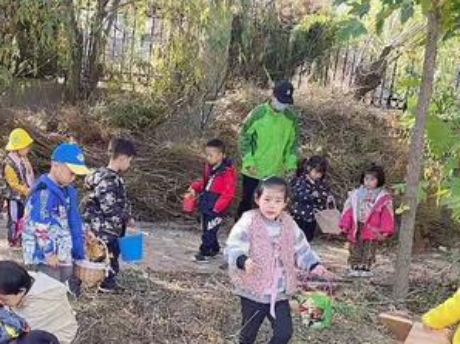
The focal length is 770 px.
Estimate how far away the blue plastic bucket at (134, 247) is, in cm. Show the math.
Edges: (135, 231), (135, 263)
Real span ≈ 24.0 cm
Apparent span = 263 − 231 = 32 px
Distance = focal length × real span ÷ apparent span = 770 × 24.0 ÷ 32 = 577.5 cm
